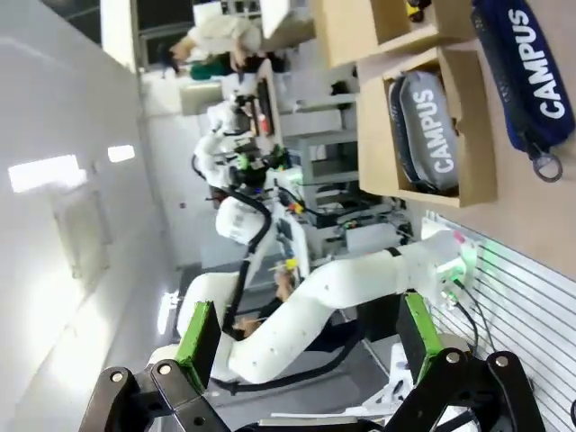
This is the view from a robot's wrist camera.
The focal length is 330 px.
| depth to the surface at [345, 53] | 25 in |
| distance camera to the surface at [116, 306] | 114 in |
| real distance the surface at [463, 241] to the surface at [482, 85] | 17 in |
